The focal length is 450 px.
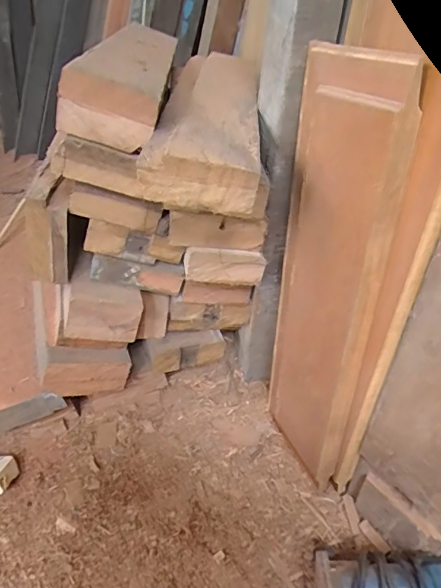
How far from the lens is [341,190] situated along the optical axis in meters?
0.503

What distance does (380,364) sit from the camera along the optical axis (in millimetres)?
555

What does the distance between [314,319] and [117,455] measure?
432 millimetres

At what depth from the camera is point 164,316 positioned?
80.0cm

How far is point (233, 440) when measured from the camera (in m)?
0.799

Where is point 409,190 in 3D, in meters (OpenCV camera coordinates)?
(0.190, -0.104, 0.454)

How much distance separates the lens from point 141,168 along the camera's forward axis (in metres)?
0.476

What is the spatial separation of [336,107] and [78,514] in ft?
2.282

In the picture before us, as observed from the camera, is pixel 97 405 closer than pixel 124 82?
No

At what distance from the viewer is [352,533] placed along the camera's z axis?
670mm

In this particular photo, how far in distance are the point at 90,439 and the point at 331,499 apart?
1.400ft

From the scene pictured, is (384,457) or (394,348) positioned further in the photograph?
(384,457)

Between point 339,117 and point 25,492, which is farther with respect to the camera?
point 25,492

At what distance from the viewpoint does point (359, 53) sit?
45.7 centimetres

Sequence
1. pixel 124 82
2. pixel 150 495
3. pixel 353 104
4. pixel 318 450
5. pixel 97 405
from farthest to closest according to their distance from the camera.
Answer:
pixel 97 405
pixel 150 495
pixel 318 450
pixel 124 82
pixel 353 104

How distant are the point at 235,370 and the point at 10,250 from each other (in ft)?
2.086

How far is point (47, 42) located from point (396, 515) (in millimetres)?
2203

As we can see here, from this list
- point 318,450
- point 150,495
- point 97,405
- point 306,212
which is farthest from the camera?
point 97,405

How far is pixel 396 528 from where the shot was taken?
25.13 inches

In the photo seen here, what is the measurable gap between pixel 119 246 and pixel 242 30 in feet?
2.825

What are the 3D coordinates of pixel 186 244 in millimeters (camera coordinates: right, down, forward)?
(-48, -70, 641)

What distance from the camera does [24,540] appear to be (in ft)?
2.295

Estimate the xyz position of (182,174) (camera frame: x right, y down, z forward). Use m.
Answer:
(-0.040, -0.124, 0.469)
